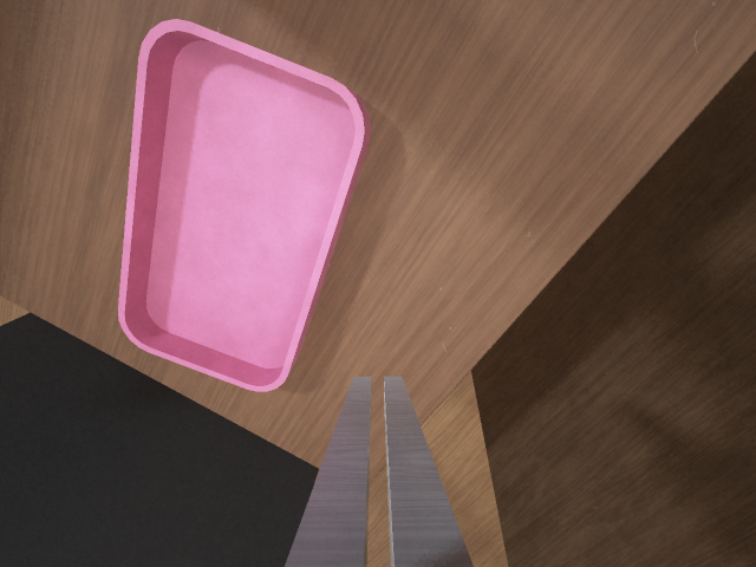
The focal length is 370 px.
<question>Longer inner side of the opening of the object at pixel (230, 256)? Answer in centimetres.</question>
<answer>28.6</answer>
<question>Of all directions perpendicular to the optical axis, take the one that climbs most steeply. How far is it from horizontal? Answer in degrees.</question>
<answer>23</answer>
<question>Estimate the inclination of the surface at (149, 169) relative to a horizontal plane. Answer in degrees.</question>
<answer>90</answer>
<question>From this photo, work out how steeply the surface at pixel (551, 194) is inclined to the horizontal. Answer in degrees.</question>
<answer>0</answer>
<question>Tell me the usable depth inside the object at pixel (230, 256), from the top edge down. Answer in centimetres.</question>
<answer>3.0</answer>
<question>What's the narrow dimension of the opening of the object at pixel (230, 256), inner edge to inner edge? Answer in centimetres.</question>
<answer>16.4</answer>
